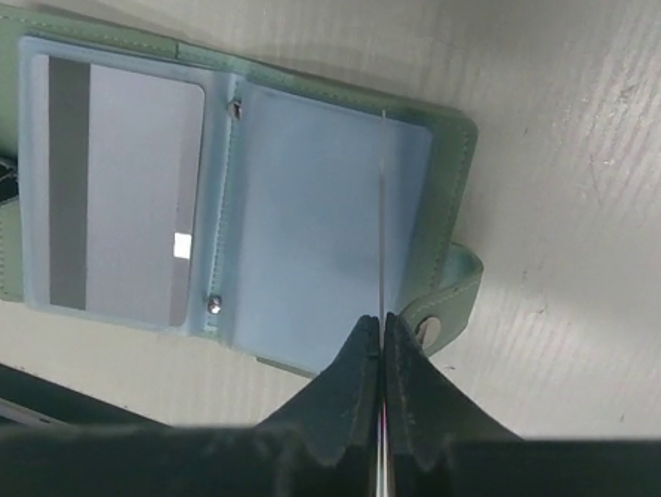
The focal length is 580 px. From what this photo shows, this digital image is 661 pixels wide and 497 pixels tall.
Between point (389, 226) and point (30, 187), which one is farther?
point (30, 187)

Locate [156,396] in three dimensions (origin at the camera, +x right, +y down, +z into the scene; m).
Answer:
(-0.072, 0.062, 0.246)

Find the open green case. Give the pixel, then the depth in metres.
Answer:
(313,186), 0.188 metres

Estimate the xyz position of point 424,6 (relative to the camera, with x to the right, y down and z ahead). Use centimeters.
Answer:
(2.9, -7.3, 17.4)

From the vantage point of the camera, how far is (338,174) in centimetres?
18.4

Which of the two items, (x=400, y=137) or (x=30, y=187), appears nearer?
(x=400, y=137)

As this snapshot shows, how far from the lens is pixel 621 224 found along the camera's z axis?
0.174m

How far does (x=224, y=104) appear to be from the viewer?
7.77 inches

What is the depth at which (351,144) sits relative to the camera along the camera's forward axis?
18.0 centimetres

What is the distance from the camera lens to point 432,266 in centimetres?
18.3

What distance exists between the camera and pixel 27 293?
8.68 inches

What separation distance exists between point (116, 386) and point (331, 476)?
23.1 cm

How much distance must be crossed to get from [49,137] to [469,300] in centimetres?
14.9

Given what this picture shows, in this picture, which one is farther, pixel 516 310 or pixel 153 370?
pixel 153 370

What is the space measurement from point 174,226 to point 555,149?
0.130 metres

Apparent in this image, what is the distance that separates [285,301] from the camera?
8.20 inches

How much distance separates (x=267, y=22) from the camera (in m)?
0.188

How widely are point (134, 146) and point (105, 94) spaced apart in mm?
18
